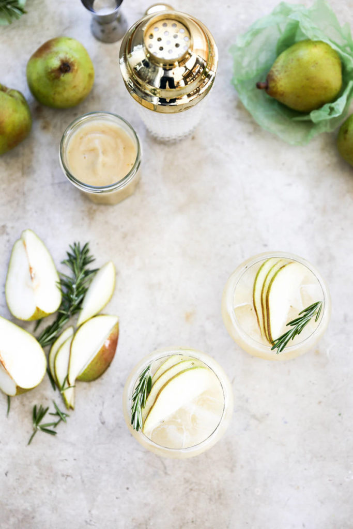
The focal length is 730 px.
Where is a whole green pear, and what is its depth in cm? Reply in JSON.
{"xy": [305, 76], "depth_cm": 69.0}
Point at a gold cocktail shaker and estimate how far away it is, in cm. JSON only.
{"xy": [168, 70], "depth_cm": 61.0}
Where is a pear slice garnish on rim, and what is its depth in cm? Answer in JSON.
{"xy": [282, 297], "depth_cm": 62.9}
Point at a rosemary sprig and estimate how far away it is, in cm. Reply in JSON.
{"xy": [71, 290], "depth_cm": 71.7}
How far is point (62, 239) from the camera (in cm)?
73.2
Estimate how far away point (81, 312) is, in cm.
71.5
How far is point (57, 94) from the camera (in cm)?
69.7
